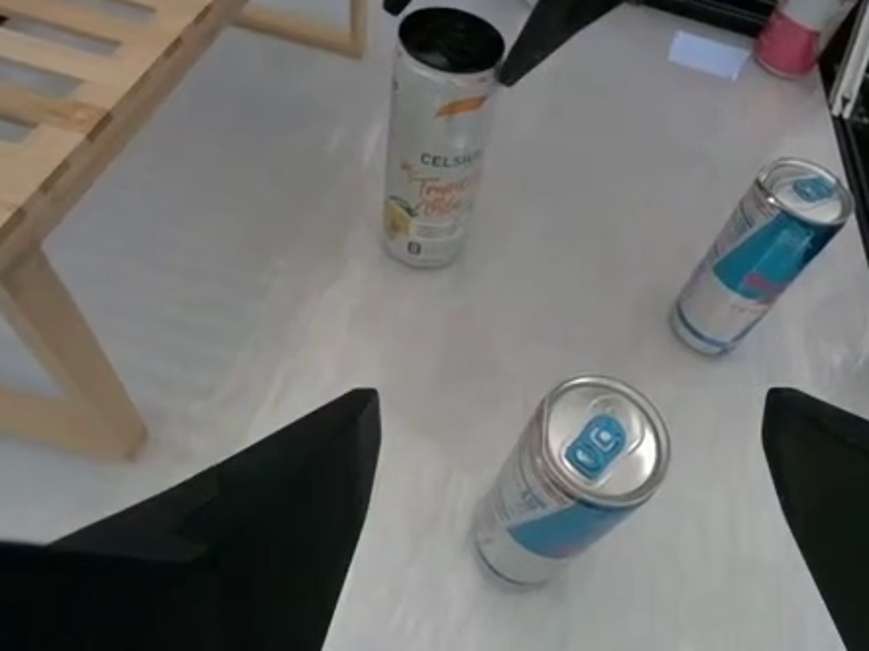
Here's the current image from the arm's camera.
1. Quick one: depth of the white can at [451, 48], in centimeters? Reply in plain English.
The estimated depth of the white can at [451, 48] from the camera is 31.5 cm.
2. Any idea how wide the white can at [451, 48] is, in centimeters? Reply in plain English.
In reality, the white can at [451, 48] is 5.1 cm wide.
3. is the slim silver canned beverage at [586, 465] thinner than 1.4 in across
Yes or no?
No.
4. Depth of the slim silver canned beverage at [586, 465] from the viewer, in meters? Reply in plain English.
Along the camera's viewing axis, the slim silver canned beverage at [586, 465] is 0.223 m out.
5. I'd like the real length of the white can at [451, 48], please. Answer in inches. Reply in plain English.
The estimate for the length of the white can at [451, 48] is 6.2 in.
